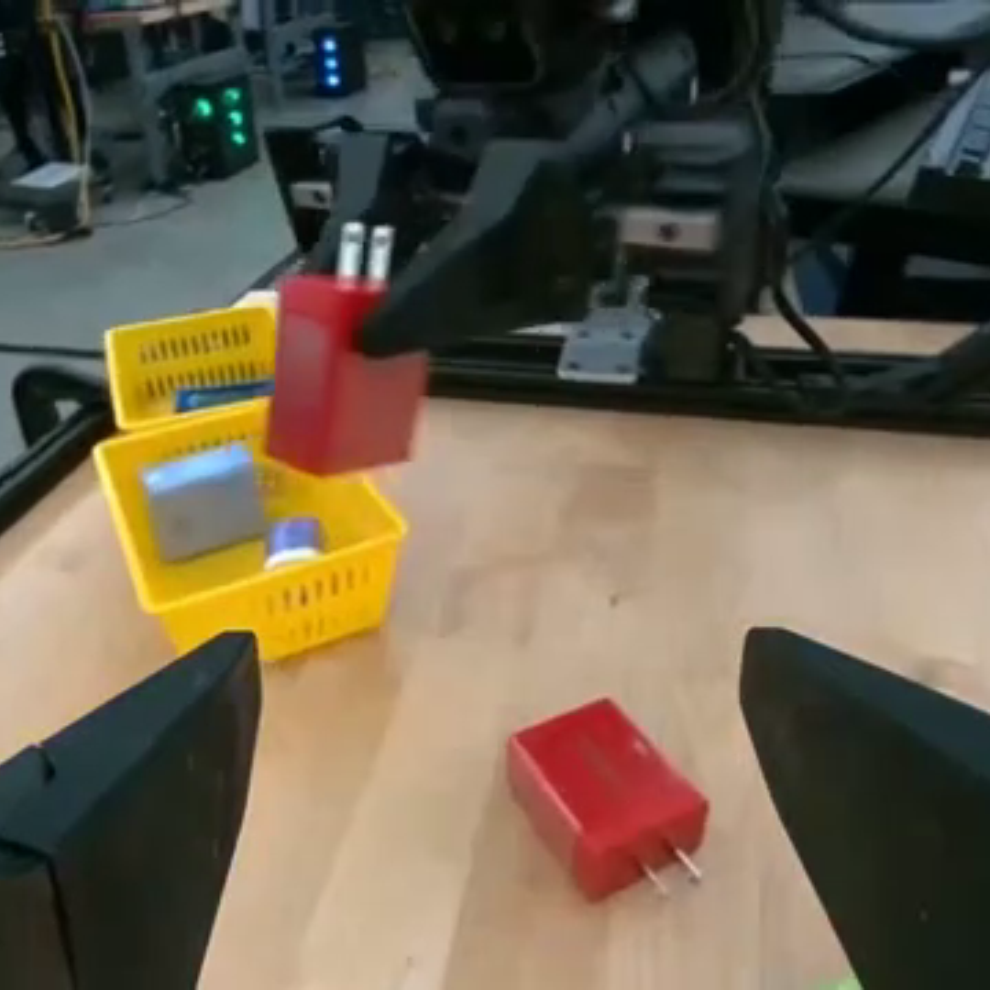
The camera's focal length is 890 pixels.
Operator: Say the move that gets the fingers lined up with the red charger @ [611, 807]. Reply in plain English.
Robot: 54 millimetres right and 136 millimetres down should do it.
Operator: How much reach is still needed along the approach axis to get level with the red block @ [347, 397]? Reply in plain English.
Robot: 154 millimetres from the fingertips.
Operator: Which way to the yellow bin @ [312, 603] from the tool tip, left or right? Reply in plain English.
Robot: Left for the yellow bin @ [312, 603].
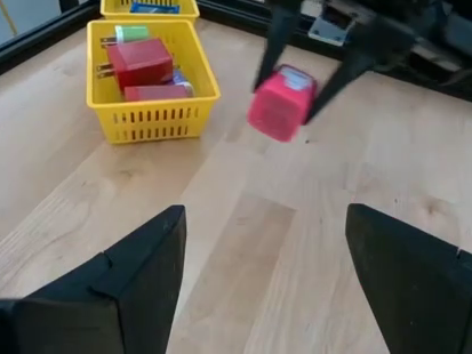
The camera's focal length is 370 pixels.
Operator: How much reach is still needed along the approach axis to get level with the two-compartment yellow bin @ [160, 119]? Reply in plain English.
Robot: 219 millimetres from the fingertips.
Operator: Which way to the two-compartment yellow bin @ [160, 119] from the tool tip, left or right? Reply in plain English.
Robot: Left for the two-compartment yellow bin @ [160, 119].
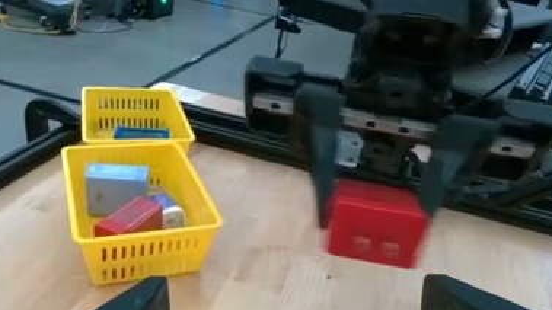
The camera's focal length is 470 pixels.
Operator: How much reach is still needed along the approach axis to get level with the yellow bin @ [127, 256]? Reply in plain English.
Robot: 228 millimetres from the fingertips.
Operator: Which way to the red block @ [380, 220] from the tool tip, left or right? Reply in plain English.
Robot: Right for the red block @ [380, 220].
